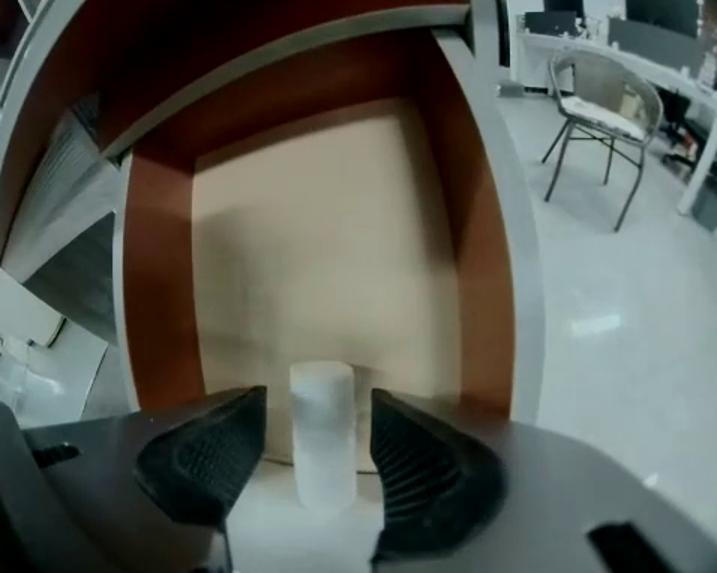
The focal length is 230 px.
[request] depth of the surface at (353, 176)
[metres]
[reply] 0.118 metres.
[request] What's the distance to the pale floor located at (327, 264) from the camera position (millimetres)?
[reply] 119 millimetres.
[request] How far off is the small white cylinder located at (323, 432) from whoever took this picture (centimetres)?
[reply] 9.1 centimetres.
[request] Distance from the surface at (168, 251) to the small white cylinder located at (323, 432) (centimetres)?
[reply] 13.3 centimetres.
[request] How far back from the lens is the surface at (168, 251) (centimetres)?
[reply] 10.5 centimetres.
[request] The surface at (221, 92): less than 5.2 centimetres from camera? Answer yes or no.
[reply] No.
